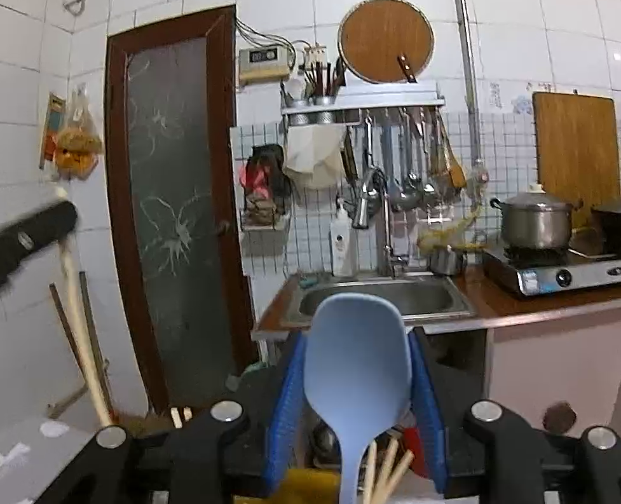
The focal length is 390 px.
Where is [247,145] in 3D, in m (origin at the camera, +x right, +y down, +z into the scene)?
(-0.249, -0.408, 1.472)

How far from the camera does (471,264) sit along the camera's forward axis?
136.6 centimetres

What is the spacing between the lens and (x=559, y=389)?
98.9cm

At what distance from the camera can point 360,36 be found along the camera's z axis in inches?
52.22

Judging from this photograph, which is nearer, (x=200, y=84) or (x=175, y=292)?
(x=200, y=84)

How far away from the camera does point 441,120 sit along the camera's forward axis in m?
1.33

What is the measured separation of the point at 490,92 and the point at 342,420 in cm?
155.5

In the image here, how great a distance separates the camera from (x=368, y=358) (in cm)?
10.0

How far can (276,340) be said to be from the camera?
0.98m

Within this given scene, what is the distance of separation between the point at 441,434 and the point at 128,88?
1843 millimetres

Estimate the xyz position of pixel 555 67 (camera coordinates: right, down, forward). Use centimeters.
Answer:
(99.8, -76.9, 125.9)

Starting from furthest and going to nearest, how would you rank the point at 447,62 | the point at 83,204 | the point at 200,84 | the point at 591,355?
the point at 83,204
the point at 200,84
the point at 447,62
the point at 591,355

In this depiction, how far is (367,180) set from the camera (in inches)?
53.69

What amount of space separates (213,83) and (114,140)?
0.54 m

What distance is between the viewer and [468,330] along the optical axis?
3.274 feet

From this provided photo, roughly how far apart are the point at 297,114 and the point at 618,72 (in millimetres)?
1454

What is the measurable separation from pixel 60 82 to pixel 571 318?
224.7 centimetres

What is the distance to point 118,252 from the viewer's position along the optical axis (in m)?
1.65

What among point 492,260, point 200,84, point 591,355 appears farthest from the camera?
point 200,84

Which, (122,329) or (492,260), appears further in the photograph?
(122,329)

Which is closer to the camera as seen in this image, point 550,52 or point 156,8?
point 550,52

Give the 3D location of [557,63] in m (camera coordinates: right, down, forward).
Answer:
(1.012, -0.786, 1.254)
